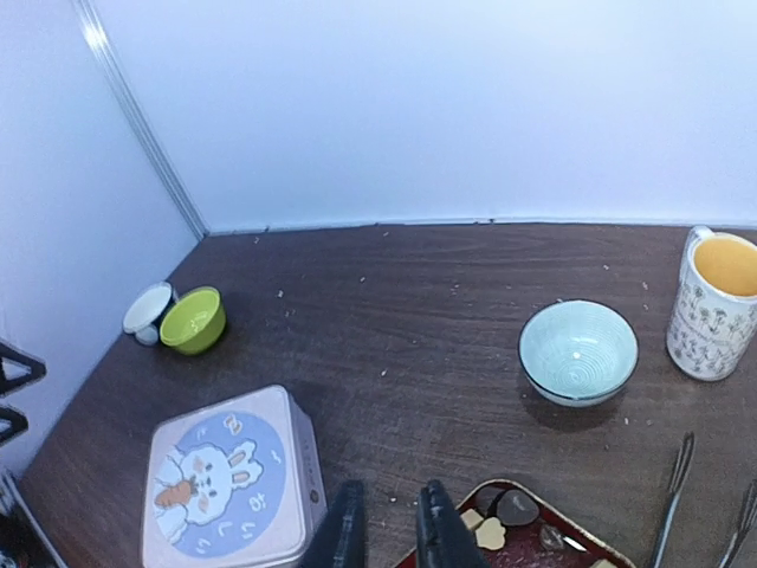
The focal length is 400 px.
Project the fingertip-to-box at (234, 497) vector onto the approach axis: how long is it, in inches? Format: JSON Answer: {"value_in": 5.7}
Self-check: in my camera frame, up or down to aim at the red tray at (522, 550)? Format: JSON Answer: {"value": "down"}
What lateral offset do the fingertips have to make up to be aligned with the box at (234, 497), in inches? Format: JSON Use signs: + is right. Answer: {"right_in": -5.5}
How far forward of the tool tip is the red tray, along the tool axis, in inches? Format: JSON Answer: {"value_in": 3.4}
image from the wrist: is it up or down to get on the box at (234, 497)
Format: JSON Answer: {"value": "down"}
